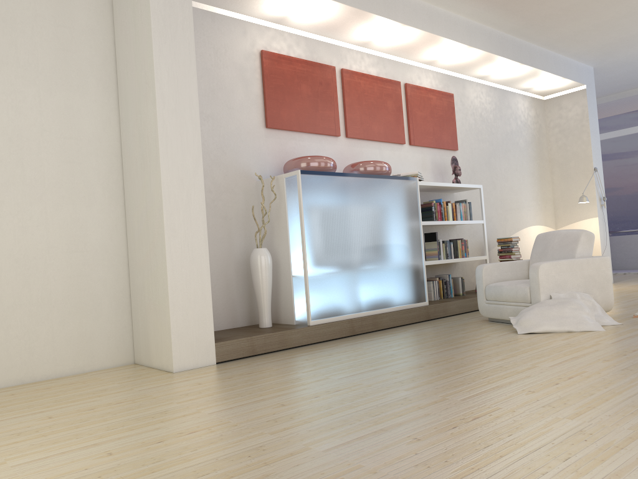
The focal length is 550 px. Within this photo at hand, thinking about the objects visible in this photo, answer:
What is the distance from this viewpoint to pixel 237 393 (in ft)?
10.6

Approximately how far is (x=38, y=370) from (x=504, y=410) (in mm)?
3331

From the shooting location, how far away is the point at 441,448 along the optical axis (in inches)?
81.9

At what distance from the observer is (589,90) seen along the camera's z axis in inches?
355

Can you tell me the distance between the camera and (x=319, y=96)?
6052mm

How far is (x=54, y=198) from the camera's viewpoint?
426 cm

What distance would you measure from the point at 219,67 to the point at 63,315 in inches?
105

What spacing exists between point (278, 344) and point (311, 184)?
1.47 meters

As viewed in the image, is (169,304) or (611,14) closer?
(169,304)

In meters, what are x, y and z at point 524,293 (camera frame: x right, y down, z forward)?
(1.86, 0.49, 5.00)

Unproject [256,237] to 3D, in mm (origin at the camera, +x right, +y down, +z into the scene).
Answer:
(-578, -20, 5096)

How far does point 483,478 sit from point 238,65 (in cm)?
462

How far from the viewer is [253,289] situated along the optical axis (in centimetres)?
535

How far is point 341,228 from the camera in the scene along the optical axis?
5.24 metres

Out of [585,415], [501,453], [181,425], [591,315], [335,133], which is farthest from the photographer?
[335,133]

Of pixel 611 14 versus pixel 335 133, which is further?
pixel 611 14

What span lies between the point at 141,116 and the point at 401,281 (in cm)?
300

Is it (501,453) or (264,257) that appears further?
(264,257)

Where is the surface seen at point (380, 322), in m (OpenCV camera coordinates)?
(0.61, 0.81, 5.45)

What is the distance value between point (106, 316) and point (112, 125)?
61.9 inches

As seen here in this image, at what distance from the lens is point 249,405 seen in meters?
2.94

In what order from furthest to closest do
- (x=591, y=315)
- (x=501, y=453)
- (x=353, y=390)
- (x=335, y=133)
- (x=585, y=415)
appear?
1. (x=335, y=133)
2. (x=591, y=315)
3. (x=353, y=390)
4. (x=585, y=415)
5. (x=501, y=453)

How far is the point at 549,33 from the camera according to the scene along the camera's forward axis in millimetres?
7535
